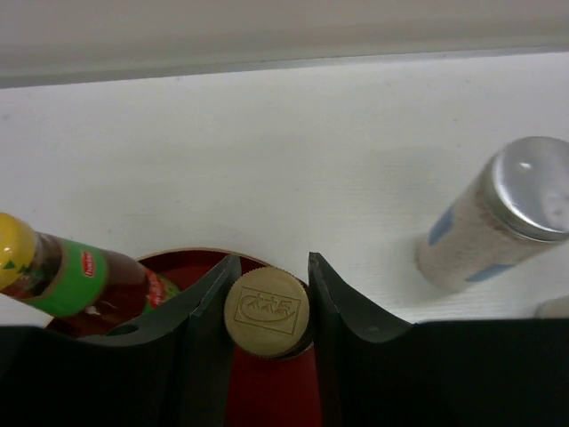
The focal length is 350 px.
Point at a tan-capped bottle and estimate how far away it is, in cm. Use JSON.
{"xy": [265, 312], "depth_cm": 9.9}
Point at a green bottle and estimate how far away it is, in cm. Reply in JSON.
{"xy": [66, 271], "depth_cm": 16.8}
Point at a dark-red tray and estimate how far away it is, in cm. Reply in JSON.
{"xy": [183, 257], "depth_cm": 31.5}
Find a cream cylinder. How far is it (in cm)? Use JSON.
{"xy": [485, 226], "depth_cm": 20.2}
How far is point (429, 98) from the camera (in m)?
0.387
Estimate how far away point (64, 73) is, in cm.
44.2
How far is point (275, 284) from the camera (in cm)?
10.3
